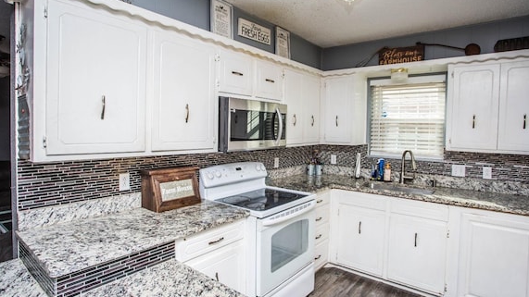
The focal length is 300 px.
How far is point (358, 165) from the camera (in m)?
3.500
